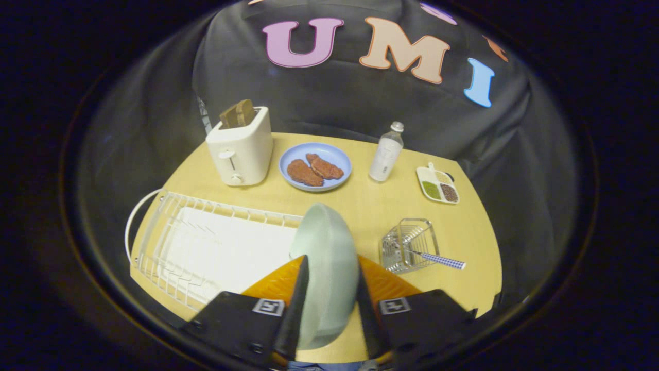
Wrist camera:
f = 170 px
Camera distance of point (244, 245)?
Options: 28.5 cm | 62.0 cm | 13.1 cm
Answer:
28.5 cm
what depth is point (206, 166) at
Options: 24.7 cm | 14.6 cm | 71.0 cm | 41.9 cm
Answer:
41.9 cm
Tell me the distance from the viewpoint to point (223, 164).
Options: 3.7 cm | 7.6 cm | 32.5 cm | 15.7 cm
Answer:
32.5 cm
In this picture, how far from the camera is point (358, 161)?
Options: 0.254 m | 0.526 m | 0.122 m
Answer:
0.526 m
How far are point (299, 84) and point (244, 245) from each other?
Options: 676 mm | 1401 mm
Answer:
676 mm
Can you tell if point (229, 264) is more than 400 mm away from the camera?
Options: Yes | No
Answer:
No
